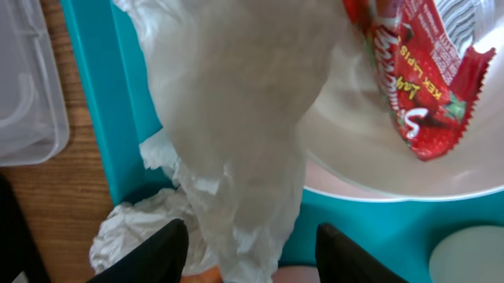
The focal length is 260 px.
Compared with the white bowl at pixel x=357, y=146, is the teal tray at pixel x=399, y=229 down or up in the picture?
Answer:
Down.
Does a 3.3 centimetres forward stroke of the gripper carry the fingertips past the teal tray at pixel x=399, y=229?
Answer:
No.
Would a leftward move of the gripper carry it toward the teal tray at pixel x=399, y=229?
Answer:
No.
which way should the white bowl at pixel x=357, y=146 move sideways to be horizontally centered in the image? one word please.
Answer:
Left.
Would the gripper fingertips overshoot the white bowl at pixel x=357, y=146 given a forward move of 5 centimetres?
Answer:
Yes.
